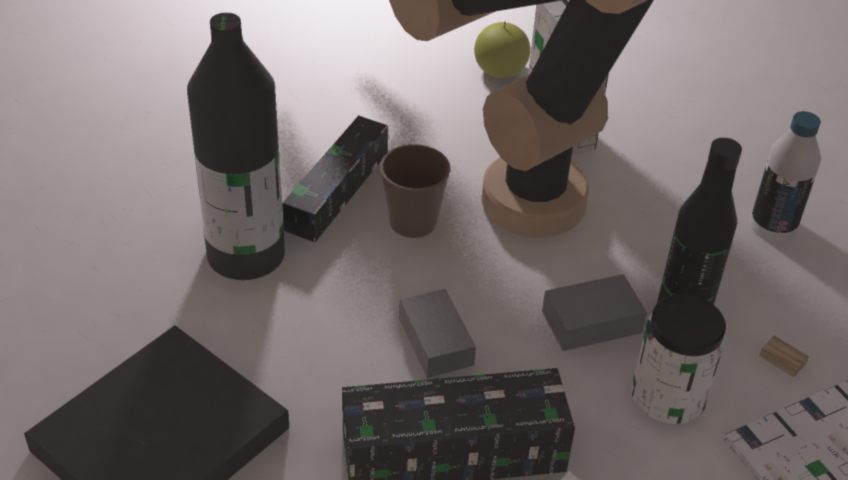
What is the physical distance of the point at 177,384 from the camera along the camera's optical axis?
1.229 meters

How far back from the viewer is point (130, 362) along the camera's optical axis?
1.247 meters

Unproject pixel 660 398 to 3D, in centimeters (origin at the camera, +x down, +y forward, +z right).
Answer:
(15.6, 122.6, 23.3)

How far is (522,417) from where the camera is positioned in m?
1.164

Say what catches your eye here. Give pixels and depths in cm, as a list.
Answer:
- block (436, 333): 128.8 cm

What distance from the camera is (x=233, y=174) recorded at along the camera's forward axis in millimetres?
1268

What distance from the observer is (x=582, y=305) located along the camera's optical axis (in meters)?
1.320

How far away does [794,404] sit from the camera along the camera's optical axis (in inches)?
49.77

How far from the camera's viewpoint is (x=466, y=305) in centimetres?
136.1

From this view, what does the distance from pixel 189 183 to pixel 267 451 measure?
41.0 centimetres

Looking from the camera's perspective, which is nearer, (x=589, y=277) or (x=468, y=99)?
(x=589, y=277)

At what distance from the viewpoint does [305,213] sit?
1.397 m

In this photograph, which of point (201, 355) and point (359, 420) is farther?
point (201, 355)

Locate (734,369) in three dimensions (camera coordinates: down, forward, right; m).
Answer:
(0.136, 1.308, 0.326)

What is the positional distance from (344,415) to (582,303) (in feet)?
0.988

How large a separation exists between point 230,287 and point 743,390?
55.9 cm

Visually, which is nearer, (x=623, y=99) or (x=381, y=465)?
(x=381, y=465)

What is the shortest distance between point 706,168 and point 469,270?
11.99 inches
